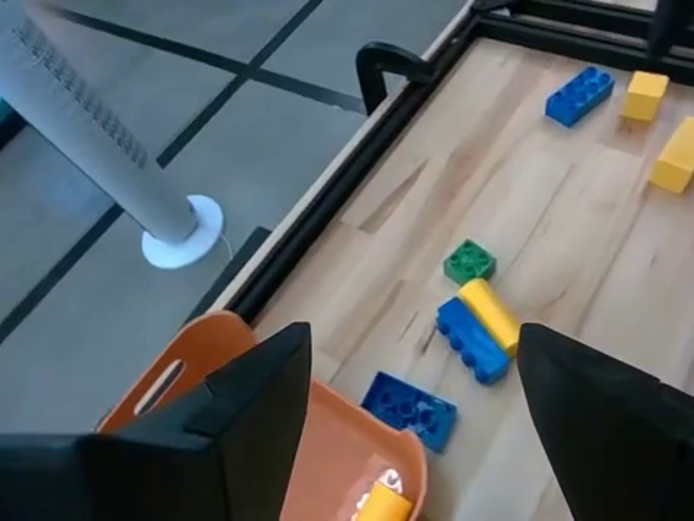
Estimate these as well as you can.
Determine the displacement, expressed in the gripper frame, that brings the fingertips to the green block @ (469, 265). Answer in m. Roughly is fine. 0.07 meters to the right, 0.08 meters down, 0.27 meters forward.
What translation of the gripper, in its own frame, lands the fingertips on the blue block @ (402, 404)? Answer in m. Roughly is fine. 0.01 meters to the right, 0.16 meters down, 0.19 meters forward.
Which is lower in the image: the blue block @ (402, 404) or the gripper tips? The blue block @ (402, 404).
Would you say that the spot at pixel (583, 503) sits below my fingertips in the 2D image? Yes.
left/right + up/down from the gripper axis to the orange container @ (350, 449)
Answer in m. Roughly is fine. 0.03 meters to the left, 0.19 meters down.
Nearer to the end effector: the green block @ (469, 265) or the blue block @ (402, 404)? The blue block.
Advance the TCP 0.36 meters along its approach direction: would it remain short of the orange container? No.
